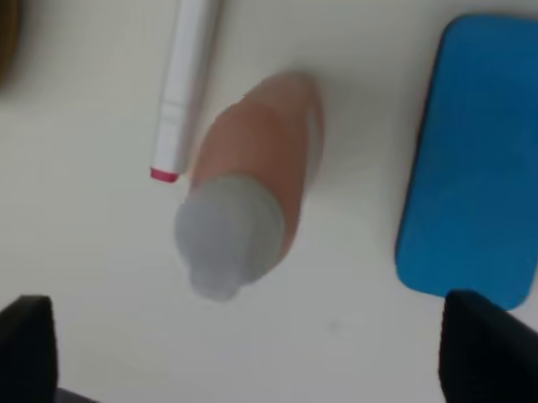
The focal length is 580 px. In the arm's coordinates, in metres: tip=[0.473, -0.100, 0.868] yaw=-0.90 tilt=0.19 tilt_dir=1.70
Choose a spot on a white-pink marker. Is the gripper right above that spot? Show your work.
White-pink marker: at (194, 49)
Where the gripper would land: (264, 274)
Error right in the image ≈ -0.041 m
Error up in the image ≈ 0.045 m
Image right, in the arm's axes = (cos(yaw), sin(yaw)) = (cos(-0.90), sin(-0.90)) = (0.622, -0.783)
Image up, in the arm's axes = (-sin(yaw), cos(yaw)) = (0.783, 0.622)
Move = error right × image right + error up × image up = -0.041 × (0.622, -0.783) + 0.045 × (0.783, 0.622) = (0.010, 0.060) m
Target = tip + move = (0.473, -0.100) + (0.010, 0.060) = (0.483, -0.040) m
Distance to move = √(0.010² + 0.060²) = 0.061 m
Lined up (within 0.02 m)? 0.061 ≥ 0.02, so no
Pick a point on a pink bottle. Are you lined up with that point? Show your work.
Pink bottle: at (255, 168)
Where the gripper would land: (264, 274)
Error right in the image ≈ -0.005 m
Error up in the image ≈ 0.021 m
Image right, in the arm's axes = (cos(yaw), sin(yaw)) = (cos(-0.90), sin(-0.90)) = (0.622, -0.783)
Image up, in the arm's axes = (-sin(yaw), cos(yaw)) = (0.783, 0.622)
Move = error right × image right + error up × image up = -0.005 × (0.622, -0.783) + 0.021 × (0.783, 0.622) = (0.013, 0.017) m
Target = tip + move = (0.473, -0.100) + (0.013, 0.017) = (0.486, -0.083) m
Distance to move = √(0.013² + 0.017²) = 0.021 m
Lined up (within 0.02 m)? 0.021 ≥ 0.02, so no
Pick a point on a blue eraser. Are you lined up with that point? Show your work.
Blue eraser: at (470, 202)
Where the gripper would land: (264, 274)
Error right in the image ≈ 0.068 m
Error up in the image ≈ -0.009 m (measured parallel to the ground, though from here the point appears above the landing spot)
Image right, in the arm's axes = (cos(yaw), sin(yaw)) = (cos(-0.90), sin(-0.90)) = (0.622, -0.783)
Image up, in the arm's axes = (-sin(yaw), cos(yaw)) = (0.783, 0.622)
Move = error right × image right + error up × image up = 0.068 × (0.622, -0.783) + (-0.009) × (0.783, 0.622) = (0.035, -0.059) m
Target = tip + move = (0.473, -0.100) + (0.035, -0.059) = (0.508, -0.159) m
Distance to move = √(0.035² + (-0.059)²) = 0.069 m
Lined up (within 0.02 m)? 0.069 ≥ 0.02, so no
